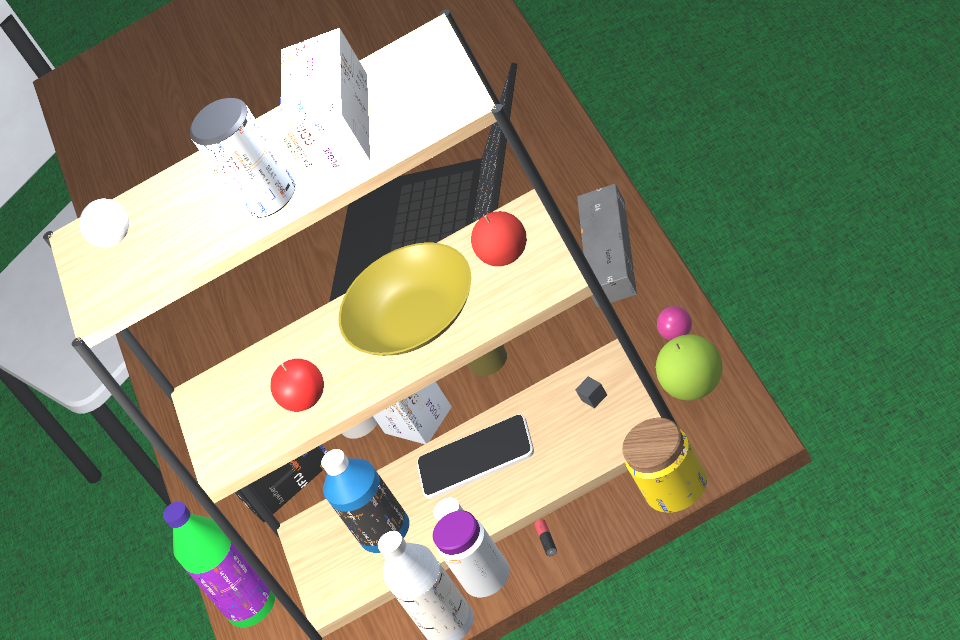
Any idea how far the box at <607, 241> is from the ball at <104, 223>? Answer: around 0.79 metres
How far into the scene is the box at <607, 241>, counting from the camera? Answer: around 3.04 metres
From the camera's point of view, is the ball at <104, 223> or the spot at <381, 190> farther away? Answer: the spot at <381, 190>
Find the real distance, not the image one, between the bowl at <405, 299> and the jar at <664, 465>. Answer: around 0.36 metres
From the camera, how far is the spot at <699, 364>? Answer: around 2.80 metres
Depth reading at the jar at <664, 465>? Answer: around 2.69 metres
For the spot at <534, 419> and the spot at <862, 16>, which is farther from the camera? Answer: the spot at <862, 16>
